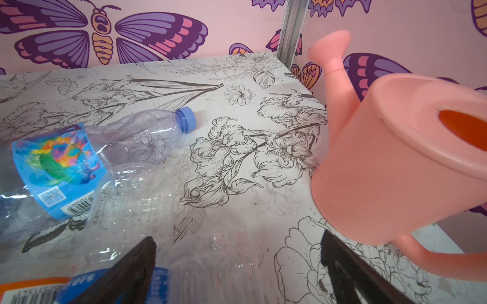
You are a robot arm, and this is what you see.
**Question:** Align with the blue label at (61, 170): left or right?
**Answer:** Left.

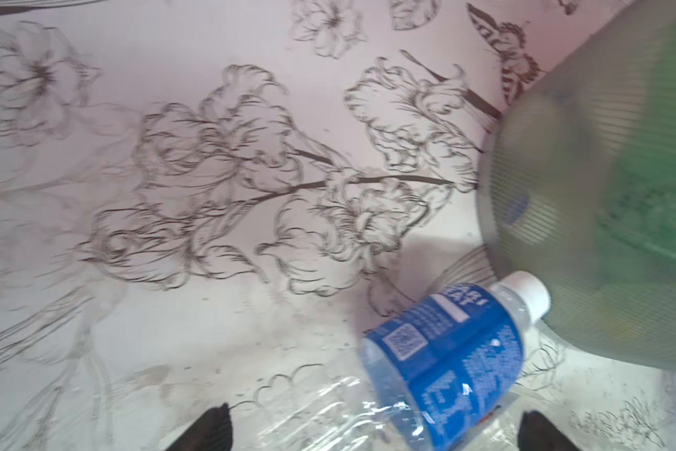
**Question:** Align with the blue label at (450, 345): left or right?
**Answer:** Right.

